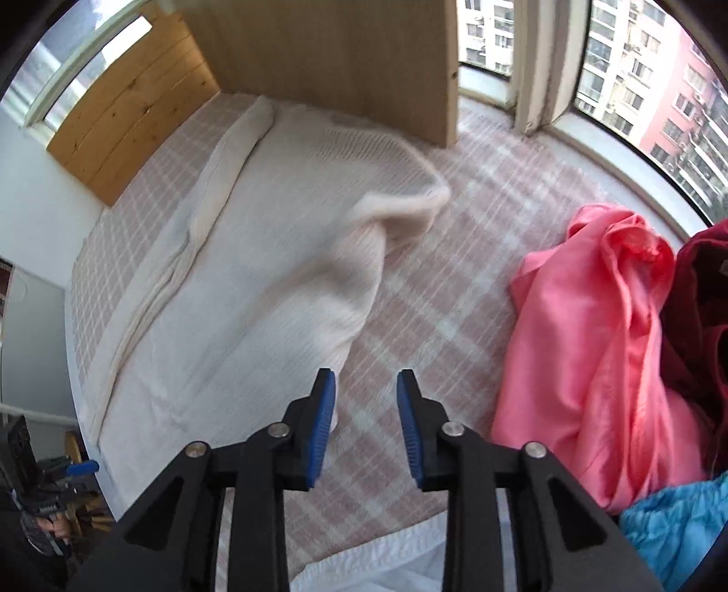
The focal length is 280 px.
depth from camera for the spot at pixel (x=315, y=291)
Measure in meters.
0.183 m
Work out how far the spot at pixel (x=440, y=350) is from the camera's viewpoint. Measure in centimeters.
15.1 cm
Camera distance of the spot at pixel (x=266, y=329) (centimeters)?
18.3 cm
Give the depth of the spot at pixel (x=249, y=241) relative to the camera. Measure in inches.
8.4 in
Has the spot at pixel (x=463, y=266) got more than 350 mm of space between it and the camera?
no
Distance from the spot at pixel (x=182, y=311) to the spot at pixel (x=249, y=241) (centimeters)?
9.1 cm
